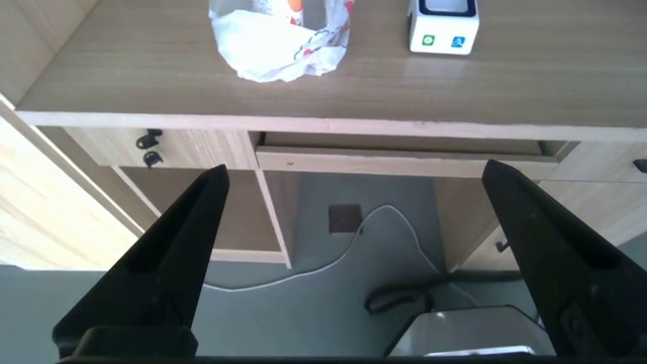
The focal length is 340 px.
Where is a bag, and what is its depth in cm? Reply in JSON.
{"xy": [274, 40], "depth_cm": 46.1}
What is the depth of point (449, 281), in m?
1.074
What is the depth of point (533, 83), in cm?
50.0
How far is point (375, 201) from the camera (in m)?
1.222
